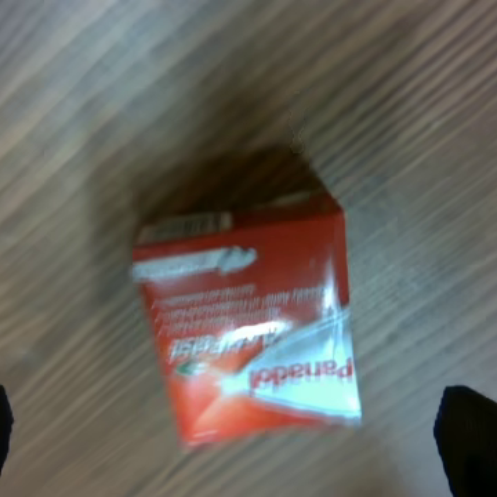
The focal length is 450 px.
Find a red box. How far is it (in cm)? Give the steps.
Pixel: (240, 271)
Edges: (154, 331), (349, 306)
Size in pixels = √((349 - 154)² + (331 - 306)²) = 197 px
True size ≈ 6.6 cm
Depth = focal length × true size / size in pixels = 450 × 6.6 / 197 = 15.1 cm
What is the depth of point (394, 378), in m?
0.20
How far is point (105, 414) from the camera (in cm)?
20.8
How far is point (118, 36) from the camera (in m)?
0.14
